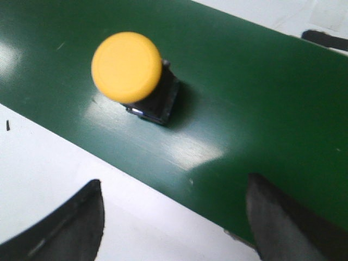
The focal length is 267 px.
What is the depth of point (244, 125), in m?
0.20
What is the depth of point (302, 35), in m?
0.23
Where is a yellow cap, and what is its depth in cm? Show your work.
Position in the image: (126, 66)
Edge pixels: (102, 92), (152, 42)
Apparent size = √((152 - 102)² + (92 - 42)²) = 71 px
Real size ≈ 3.4 cm
Depth = focal length × real size / apparent size = 267 × 3.4 / 71 = 12.8 cm
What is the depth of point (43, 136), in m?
0.30
